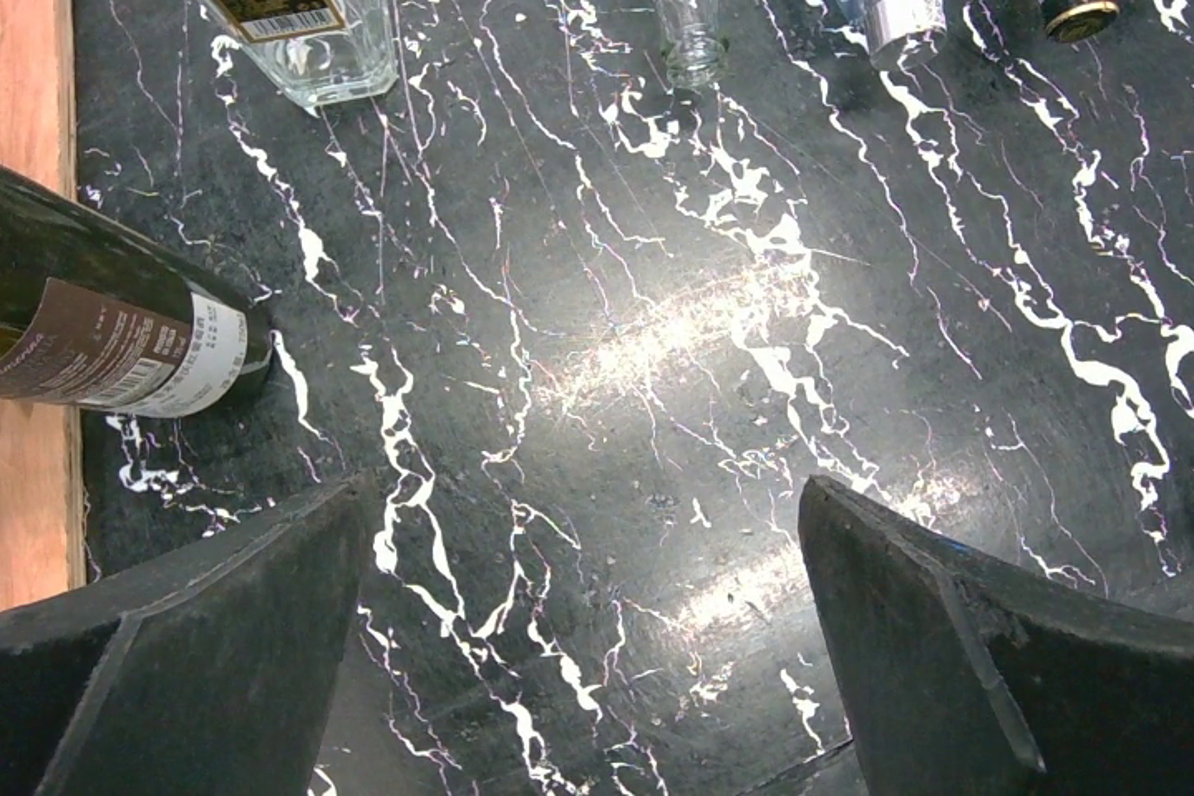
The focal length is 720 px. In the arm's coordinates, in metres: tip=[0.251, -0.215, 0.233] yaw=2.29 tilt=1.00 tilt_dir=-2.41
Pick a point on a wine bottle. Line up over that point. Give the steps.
Wine bottle: pixel (63, 314)
Going straight down, the gripper lands at: (594, 491)
Error right in the picture ≈ -0.167 m
Error up in the picture ≈ 0.054 m
Picture right, in the arm's axes = (cos(yaw), sin(yaw)) = (cos(2.29), sin(2.29)) = (-0.659, 0.752)
Picture up, in the arm's axes = (-sin(yaw), cos(yaw)) = (-0.752, -0.659)
Move = error right × picture right + error up × picture up = -0.167 × (-0.659, 0.752) + 0.054 × (-0.752, -0.659) = (0.069, -0.161) m
New position = tip + move = (0.251, -0.215) + (0.069, -0.161) = (0.320, -0.376) m
Distance to move = √(0.069² + (-0.161)²) = 0.175 m
Lined up before the move (within 0.02 m)? 0.175 ≥ 0.02, so no
